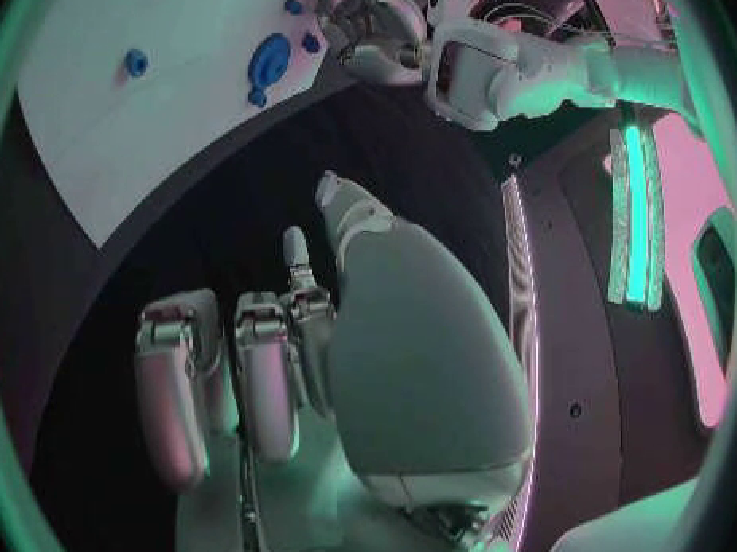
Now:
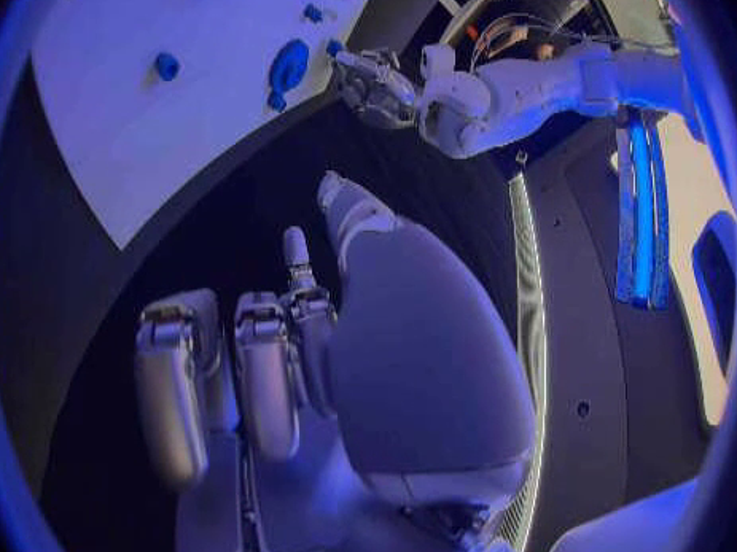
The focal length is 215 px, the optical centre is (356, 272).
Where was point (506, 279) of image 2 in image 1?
[499, 279]
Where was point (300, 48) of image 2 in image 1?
[281, 42]
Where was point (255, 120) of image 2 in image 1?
[235, 117]
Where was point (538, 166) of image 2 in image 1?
[531, 169]
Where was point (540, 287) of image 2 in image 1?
[532, 287]
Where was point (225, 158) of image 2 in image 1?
[206, 157]
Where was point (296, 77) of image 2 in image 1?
[278, 72]
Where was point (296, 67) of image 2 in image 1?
[278, 62]
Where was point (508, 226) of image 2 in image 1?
[500, 228]
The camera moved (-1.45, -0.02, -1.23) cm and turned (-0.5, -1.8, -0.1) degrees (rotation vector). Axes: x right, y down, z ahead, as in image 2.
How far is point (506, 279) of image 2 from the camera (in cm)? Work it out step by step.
In image 1: (499, 279)
Lens distortion: too large to triangulate
Depth by eye ~ 143.8 cm
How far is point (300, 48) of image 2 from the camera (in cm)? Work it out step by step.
In image 1: (281, 42)
Lens distortion: too large to triangulate
Depth by eye ~ 19.5 cm
